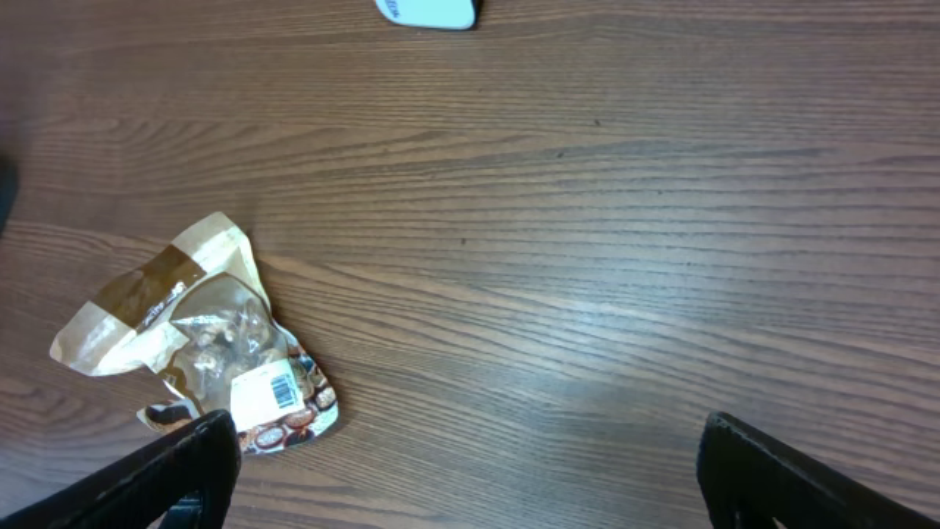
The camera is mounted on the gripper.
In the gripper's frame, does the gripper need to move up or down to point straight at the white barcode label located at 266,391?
Down
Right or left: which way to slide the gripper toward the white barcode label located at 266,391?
Left
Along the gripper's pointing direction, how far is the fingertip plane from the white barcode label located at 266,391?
About 8.1 in
